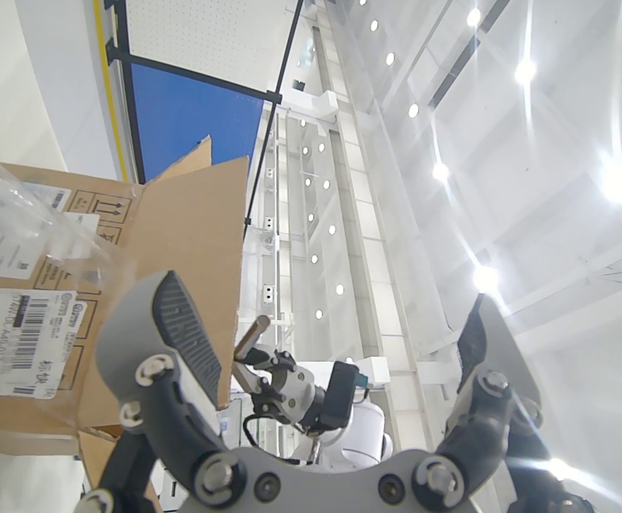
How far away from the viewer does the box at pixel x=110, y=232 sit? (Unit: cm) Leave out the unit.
27
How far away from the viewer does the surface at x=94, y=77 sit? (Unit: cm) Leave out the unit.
188
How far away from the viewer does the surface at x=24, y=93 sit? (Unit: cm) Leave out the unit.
35
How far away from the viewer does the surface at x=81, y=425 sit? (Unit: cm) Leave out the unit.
19
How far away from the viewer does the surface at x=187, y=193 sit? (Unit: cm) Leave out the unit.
28
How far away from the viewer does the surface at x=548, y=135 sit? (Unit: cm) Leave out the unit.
345
